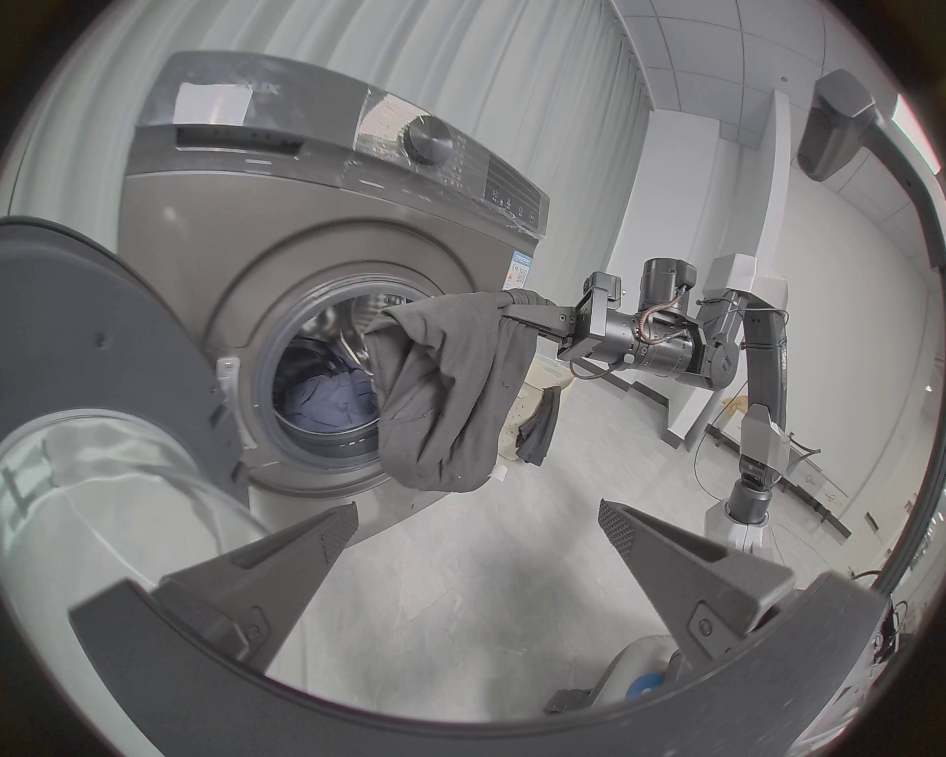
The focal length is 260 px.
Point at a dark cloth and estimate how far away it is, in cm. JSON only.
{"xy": [533, 437], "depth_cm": 86.1}
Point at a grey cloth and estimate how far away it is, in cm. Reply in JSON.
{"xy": [448, 361], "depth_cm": 22.2}
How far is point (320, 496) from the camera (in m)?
0.389
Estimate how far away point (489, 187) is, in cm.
30.9
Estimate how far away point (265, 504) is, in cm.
30.9
